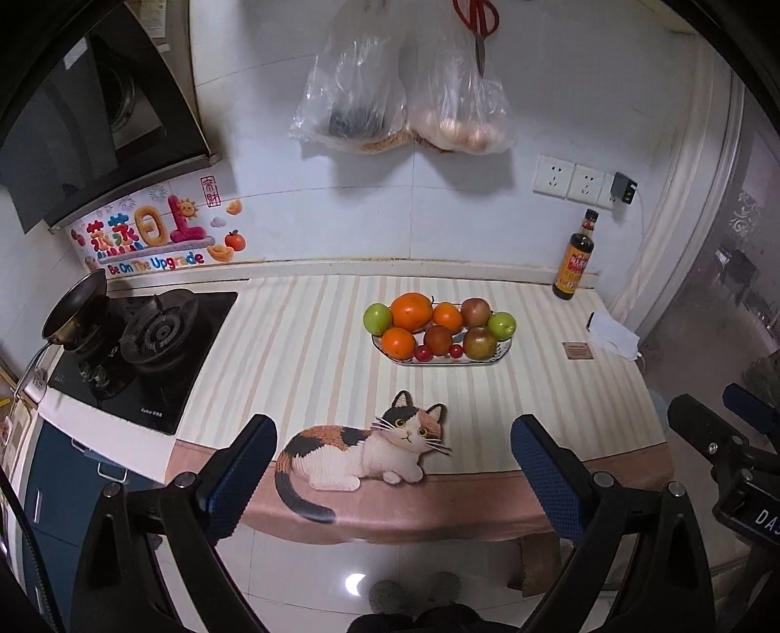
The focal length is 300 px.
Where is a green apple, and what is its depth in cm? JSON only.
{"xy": [502, 324], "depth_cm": 52.8}
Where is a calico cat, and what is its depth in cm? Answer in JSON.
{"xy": [331, 458], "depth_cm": 42.4}
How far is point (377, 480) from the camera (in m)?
0.40
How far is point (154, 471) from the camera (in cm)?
36.8
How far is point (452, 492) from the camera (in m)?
0.39
